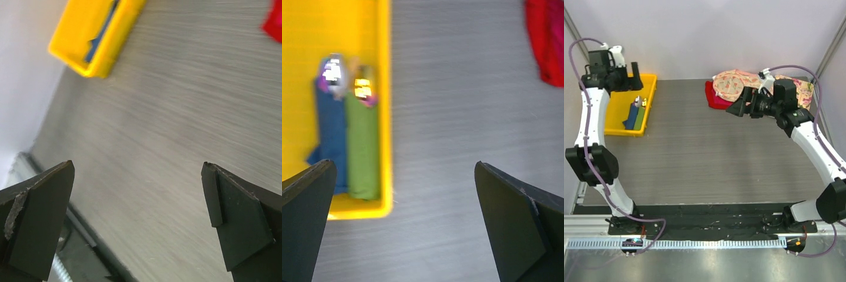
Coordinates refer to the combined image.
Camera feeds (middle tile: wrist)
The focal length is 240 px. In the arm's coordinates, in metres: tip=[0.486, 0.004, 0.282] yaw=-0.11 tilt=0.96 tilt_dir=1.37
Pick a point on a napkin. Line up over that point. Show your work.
Napkin: at (331, 134)
Spot straight below the gripper: (388, 158)
Error right in the image ≈ -0.090 m
Error up in the image ≈ 0.037 m
Image right, in the arm's axes = (cos(yaw), sin(yaw)) = (cos(-0.11), sin(-0.11)) = (0.994, -0.110)
Image up, in the arm's axes = (-sin(yaw), cos(yaw)) = (0.110, 0.994)
Move = error right * image right + error up * image up = -0.090 * (0.994, -0.110) + 0.037 * (0.110, 0.994) = (-0.085, 0.047) m
Goal = tip + move = (0.486, 0.004) + (-0.085, 0.047) = (0.401, 0.051) m
Distance to move = sqrt((-0.085)^2 + 0.047^2) = 0.097 m
Lined up already (within 0.02 m)? 0.097 >= 0.02, so no
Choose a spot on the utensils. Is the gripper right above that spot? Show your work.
Utensils: at (335, 69)
Spot straight below the gripper: (388, 158)
Error right in the image ≈ -0.085 m
Error up in the image ≈ 0.140 m
Image right, in the arm's axes = (cos(yaw), sin(yaw)) = (cos(-0.11), sin(-0.11)) = (0.994, -0.110)
Image up, in the arm's axes = (-sin(yaw), cos(yaw)) = (0.110, 0.994)
Move = error right * image right + error up * image up = -0.085 * (0.994, -0.110) + 0.140 * (0.110, 0.994) = (-0.069, 0.149) m
Goal = tip + move = (0.486, 0.004) + (-0.069, 0.149) = (0.417, 0.153) m
Distance to move = sqrt((-0.069)^2 + 0.149^2) = 0.164 m
Lined up (within 0.02 m)? 0.164 >= 0.02, so no
